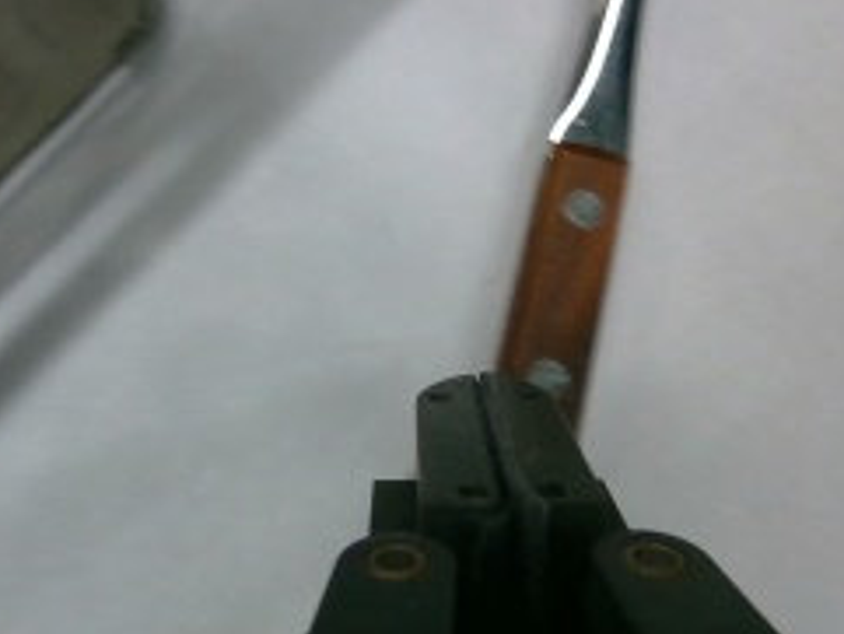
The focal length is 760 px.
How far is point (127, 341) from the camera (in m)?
0.119
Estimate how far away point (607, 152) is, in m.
0.123
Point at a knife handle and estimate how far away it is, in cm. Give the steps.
Location: (579, 201)
Edges: (520, 273), (602, 289)
Size in the image = √((602 - 520)² + (289 - 273)²) = 84 px
Physical size ≈ 1.3 cm
Distance from the camera = focal length × physical size / size in the image = 760 × 1.3 / 84 = 11.8 cm
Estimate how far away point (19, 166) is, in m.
0.119
